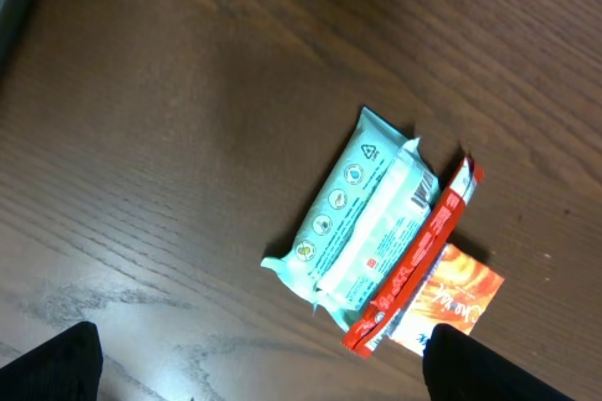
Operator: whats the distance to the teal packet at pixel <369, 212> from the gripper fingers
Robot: Roughly 0.175 m.
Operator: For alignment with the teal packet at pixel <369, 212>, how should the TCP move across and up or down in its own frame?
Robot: 0.069 m right / 0.045 m down.
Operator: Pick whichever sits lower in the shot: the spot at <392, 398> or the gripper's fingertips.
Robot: The spot at <392, 398>.
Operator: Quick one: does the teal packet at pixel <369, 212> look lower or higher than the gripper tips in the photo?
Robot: Higher.
